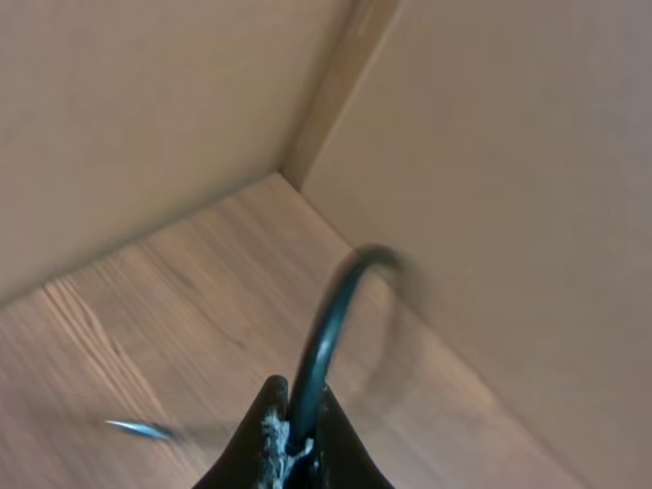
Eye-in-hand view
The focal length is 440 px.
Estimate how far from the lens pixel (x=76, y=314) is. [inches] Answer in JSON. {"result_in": 20.3}
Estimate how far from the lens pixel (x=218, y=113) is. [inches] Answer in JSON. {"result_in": 21.8}
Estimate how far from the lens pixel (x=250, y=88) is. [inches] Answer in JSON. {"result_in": 22.2}
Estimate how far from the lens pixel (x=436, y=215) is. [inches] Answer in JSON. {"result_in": 24.1}
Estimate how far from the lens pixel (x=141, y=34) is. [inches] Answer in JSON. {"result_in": 15.1}
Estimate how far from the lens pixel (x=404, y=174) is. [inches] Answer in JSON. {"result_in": 24.4}
